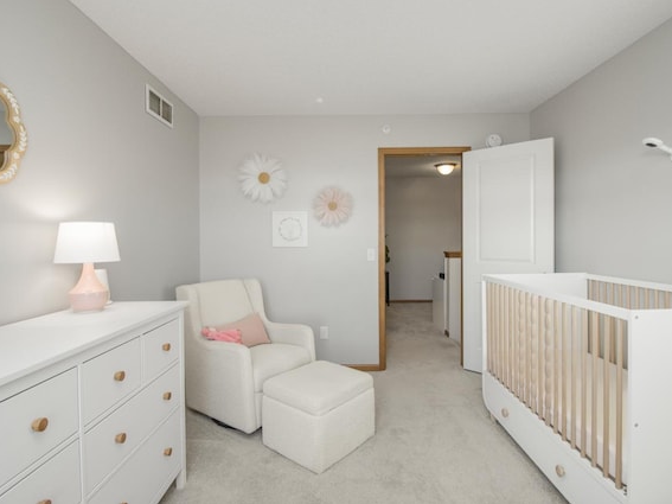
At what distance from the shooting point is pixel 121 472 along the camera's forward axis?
1.23 m

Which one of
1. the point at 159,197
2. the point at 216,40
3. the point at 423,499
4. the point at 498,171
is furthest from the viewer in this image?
the point at 498,171

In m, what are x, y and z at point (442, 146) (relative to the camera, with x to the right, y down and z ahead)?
(0.98, -0.97, 3.16)

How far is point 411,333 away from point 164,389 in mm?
3406

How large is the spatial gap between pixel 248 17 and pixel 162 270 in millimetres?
1709

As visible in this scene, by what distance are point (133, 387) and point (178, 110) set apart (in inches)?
87.5

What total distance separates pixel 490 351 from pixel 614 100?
70.9 inches

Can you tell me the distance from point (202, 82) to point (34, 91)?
3.93ft

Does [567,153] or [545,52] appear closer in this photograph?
[545,52]

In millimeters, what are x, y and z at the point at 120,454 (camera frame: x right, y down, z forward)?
(-758, 713, 1225)

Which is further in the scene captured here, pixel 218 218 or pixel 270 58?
pixel 218 218

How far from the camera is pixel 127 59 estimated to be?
2.09 meters

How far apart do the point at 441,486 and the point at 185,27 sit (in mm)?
2673

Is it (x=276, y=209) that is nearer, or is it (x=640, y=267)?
(x=640, y=267)

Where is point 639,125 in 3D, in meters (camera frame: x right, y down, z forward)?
(1.78, -0.75, 2.02)

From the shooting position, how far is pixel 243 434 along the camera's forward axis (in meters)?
2.11

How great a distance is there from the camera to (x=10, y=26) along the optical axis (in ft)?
4.41

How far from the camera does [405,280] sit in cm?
671

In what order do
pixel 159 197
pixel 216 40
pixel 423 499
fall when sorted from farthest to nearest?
1. pixel 159 197
2. pixel 216 40
3. pixel 423 499

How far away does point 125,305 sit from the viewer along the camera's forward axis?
1658mm

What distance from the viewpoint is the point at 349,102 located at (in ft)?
9.38

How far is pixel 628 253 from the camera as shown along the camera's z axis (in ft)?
6.90

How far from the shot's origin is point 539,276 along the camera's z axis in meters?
2.25
